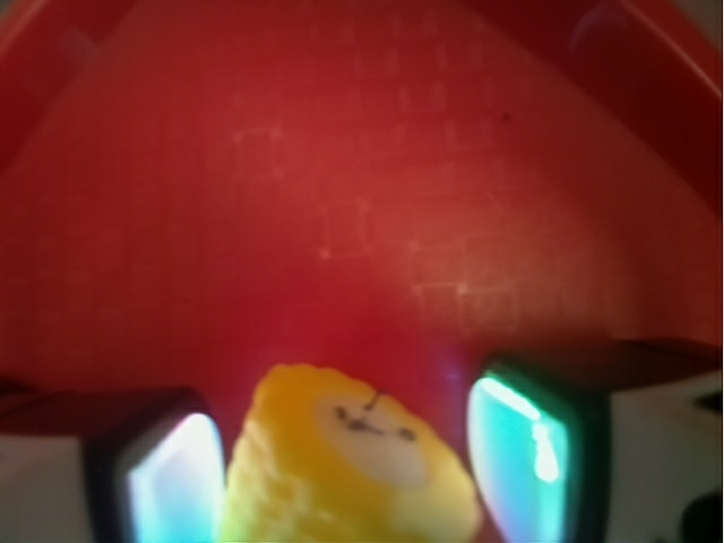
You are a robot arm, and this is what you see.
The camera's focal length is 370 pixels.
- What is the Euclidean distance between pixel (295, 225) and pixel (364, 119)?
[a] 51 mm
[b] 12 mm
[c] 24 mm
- [c] 24 mm
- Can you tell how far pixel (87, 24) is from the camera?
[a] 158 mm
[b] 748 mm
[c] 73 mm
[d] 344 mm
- [c] 73 mm
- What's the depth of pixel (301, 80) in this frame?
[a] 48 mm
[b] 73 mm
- [b] 73 mm
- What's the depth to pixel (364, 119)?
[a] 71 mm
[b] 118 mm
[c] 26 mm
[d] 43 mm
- [a] 71 mm
